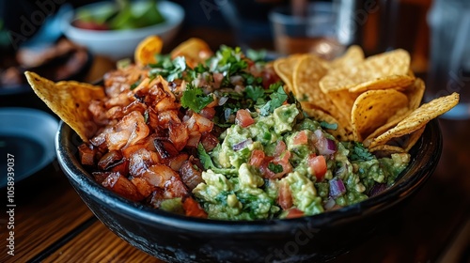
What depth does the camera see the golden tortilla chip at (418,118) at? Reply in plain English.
The golden tortilla chip at (418,118) is at a depth of 0.421 meters.
